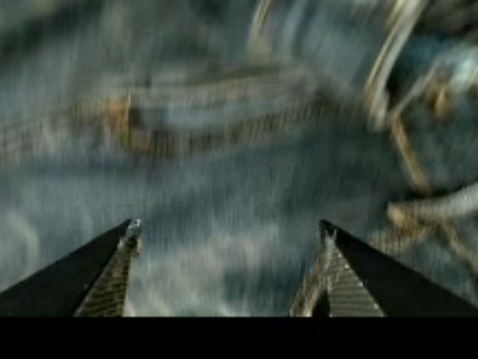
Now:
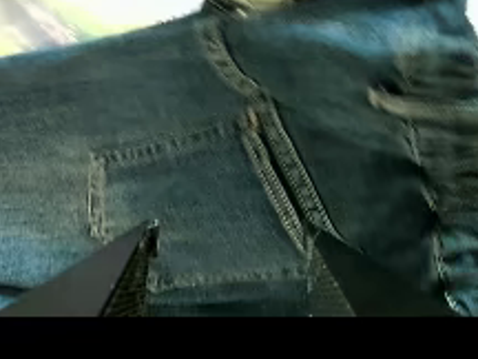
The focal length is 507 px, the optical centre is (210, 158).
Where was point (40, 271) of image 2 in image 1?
out of view
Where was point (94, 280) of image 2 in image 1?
on the gripper
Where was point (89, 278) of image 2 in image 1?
on the gripper
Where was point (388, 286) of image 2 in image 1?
on the gripper
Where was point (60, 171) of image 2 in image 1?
out of view
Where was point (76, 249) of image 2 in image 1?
out of view
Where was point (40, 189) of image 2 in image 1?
out of view
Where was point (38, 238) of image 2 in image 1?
out of view
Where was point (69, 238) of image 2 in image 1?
out of view
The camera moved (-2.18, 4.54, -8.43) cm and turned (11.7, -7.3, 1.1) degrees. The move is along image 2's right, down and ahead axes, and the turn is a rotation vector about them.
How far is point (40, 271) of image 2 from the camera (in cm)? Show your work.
In image 1: out of view, so can't triangulate
Depth ≈ 41.1 cm
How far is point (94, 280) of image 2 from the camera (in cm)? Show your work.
In image 1: it moves with the camera, so can't triangulate
Depth ≈ 12.0 cm
